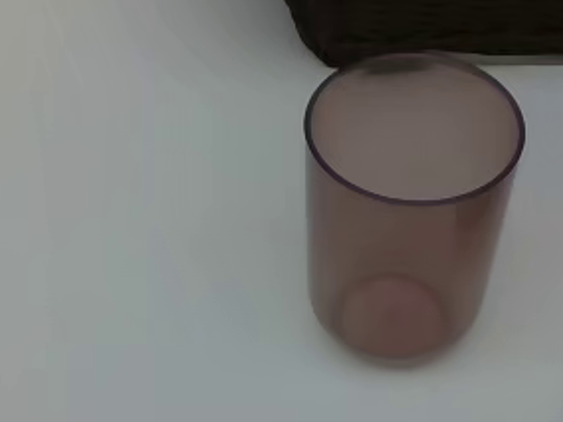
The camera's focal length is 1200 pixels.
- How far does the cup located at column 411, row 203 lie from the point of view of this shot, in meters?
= 0.364
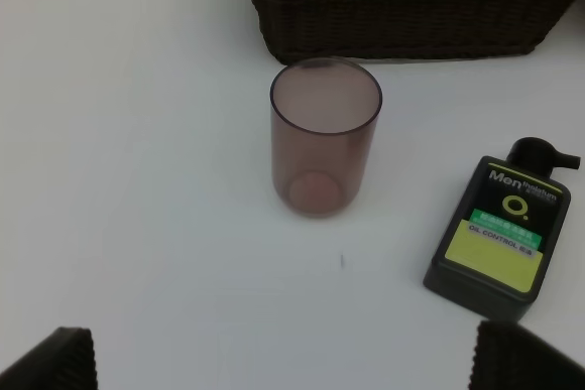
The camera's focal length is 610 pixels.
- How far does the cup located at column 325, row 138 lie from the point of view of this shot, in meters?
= 0.367
